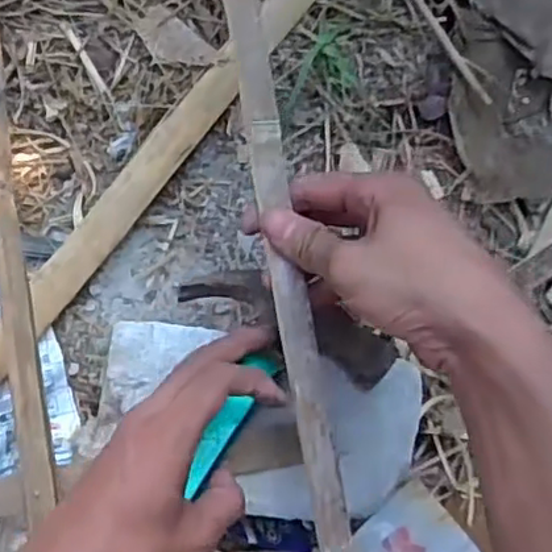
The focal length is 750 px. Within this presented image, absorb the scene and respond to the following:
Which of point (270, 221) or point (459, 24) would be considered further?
point (459, 24)

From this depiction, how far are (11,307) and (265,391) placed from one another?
0.14 meters

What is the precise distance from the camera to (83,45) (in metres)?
0.50

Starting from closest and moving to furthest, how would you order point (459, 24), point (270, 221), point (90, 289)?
1. point (270, 221)
2. point (90, 289)
3. point (459, 24)

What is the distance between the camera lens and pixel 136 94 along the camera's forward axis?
0.52 m

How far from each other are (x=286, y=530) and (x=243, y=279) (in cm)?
16.5

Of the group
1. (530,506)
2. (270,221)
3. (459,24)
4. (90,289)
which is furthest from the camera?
(459,24)

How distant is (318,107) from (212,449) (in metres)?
0.26

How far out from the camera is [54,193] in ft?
1.62

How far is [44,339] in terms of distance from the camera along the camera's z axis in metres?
0.47

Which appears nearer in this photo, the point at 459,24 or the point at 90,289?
the point at 90,289

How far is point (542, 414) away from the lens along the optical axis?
332 millimetres

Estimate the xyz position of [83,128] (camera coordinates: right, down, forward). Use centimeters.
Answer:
(-13.4, -10.3, 50.4)

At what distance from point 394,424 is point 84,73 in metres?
0.31

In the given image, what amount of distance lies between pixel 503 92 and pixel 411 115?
0.09 m

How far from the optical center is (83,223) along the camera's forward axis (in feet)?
1.57

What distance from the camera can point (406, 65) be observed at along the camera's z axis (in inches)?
23.57

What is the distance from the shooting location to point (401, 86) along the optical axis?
0.58 metres

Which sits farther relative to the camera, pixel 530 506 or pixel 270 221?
pixel 270 221

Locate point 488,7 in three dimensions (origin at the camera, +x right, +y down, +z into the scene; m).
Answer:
(0.157, -0.208, 0.613)

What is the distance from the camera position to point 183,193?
52.7 centimetres

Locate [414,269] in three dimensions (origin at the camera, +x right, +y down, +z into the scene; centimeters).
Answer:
(5.9, -0.4, 35.4)

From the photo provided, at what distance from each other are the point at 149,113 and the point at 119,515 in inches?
11.07
